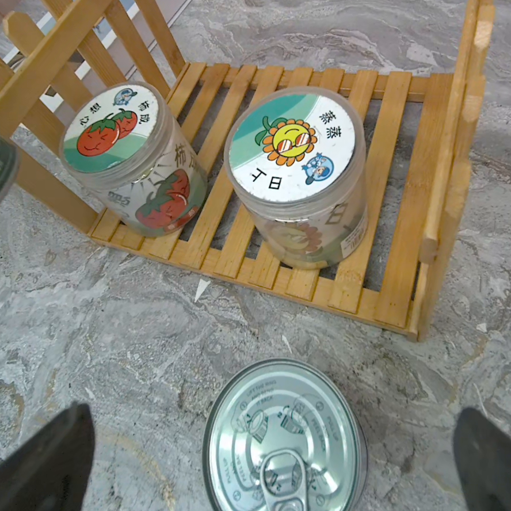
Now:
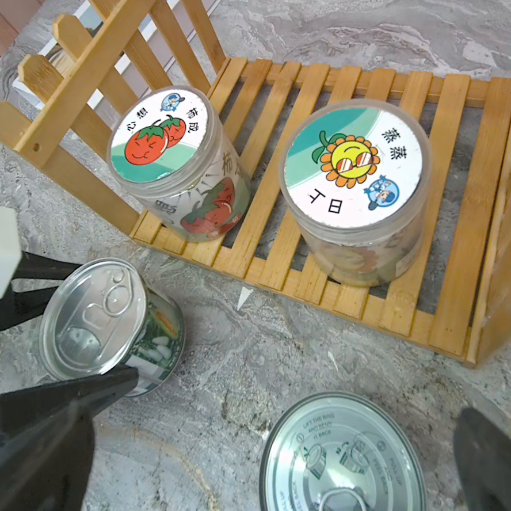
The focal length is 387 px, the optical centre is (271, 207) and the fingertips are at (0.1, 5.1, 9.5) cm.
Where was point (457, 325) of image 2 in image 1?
[400, 300]
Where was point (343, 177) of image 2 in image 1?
[283, 156]
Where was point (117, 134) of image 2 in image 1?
[70, 128]
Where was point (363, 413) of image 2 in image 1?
[305, 378]
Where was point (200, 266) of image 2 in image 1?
[158, 260]
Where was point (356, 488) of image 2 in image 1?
[295, 448]
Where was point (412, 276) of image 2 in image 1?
[359, 257]
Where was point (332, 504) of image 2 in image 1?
[272, 466]
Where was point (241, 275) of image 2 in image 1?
[198, 266]
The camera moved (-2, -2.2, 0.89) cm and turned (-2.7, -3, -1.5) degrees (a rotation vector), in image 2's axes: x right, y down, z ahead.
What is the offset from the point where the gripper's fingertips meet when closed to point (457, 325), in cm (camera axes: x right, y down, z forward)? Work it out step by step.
In image 1: (400, 300)
Lens distortion: small
With the camera's turn undone = (400, 300) rotated by (2.7, 3, 1.5) degrees = (419, 286)
Parallax in y = 286 - 325 = -39 px
Pixels from centre = 286 - 207 = 79 px
Depth = (focal length · move down - pixels from centre · move ahead) / parallax = (387 · (-2.2) - 79 · 0.89) / (-39) = (-851.4 - 70.31) / (-39) = -921.71 / (-39) = 23.6 cm
Right of the camera ≈ 11.4 cm
Down from the camera ≈ 6.8 cm
From the fingertips = (right, down, depth) - fingertips = (11.4, 6.8, 23.6) - (0.1, 5.1, 9.5) = (11.3, 1.7, 14.1) cm
Between the fingers? no
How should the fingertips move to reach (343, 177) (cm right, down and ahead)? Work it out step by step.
In image 1: (283, 156)
Lens distortion: small
With the camera's turn undone = (283, 156) rotated by (2.7, 3, 1.5) degrees = (305, 138)
Parallax in y = 138 - 177 = -39 px
Pixels from centre = 138 - 207 = -69 px
Depth = (focal length · move down - pixels from centre · move ahead) / parallax = (387 · (-2.2) - (-69) · 0.89) / (-39) = (-851.4 - (-61.41)) / (-39) = -789.99 / (-39) = 20.3 cm
Right of the camera = (x - centre x) · depth / focal length = (343 - 271) · 20.3 / 387 = 3.8 cm
Down from the camera = (y - centre y) · depth / focal length = (177 - 207) · 20.3 / 387 = -1.6 cm
From the fingertips = (right, down, depth) - fingertips = (3.8, -1.6, 20.3) - (0.1, 5.1, 9.5) = (3.7, -6.7, 10.8) cm
Between the fingers? no
